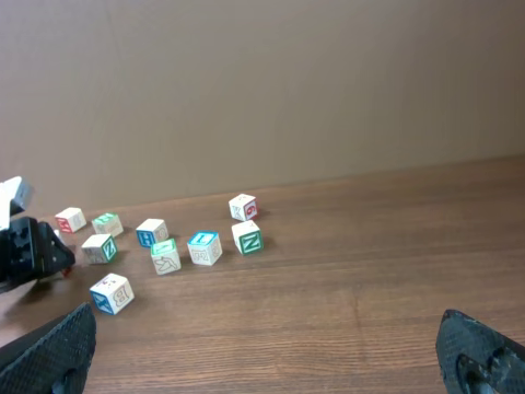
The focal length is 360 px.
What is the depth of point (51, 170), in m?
0.63
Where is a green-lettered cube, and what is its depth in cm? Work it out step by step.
Position in the image: (98, 246)
Edge pixels: (99, 234), (99, 263)
Size in the image = 263 − 234 = 29 px
True size ≈ 3.9 cm
Depth = focal length × true size / size in the image = 360 × 3.9 / 29 = 48.4 cm
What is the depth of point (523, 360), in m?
0.07
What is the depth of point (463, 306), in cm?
32.5
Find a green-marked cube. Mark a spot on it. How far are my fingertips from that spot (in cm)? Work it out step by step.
Where the fingertips would meet: at (266, 326), depth ≈ 9.5 cm
Green-marked cube: at (244, 230), depth ≈ 45.3 cm
Forward = object depth − fingertip depth = 45.3 − 9.5 = 35.8 cm
Right of the fingertips ≈ -2.8 cm
Down from the fingertips ≈ 0.9 cm
Straight-line distance = √(forward² + right² + down²) = √(35.8² + (-2.8)² + 0.9²) = 35.9 cm
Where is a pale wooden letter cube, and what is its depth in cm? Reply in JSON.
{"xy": [242, 204], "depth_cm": 52.4}
